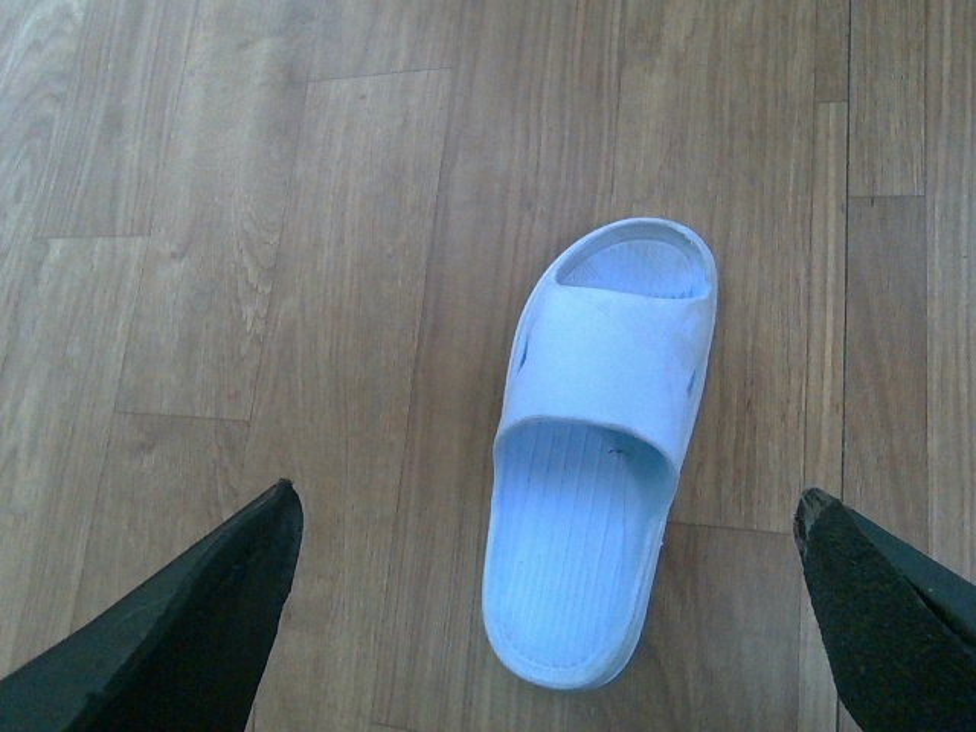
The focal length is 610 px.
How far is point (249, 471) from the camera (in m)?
0.38
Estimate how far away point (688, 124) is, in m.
0.34
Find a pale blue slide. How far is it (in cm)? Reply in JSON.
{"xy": [551, 504], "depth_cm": 29.3}
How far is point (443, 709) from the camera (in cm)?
31.2
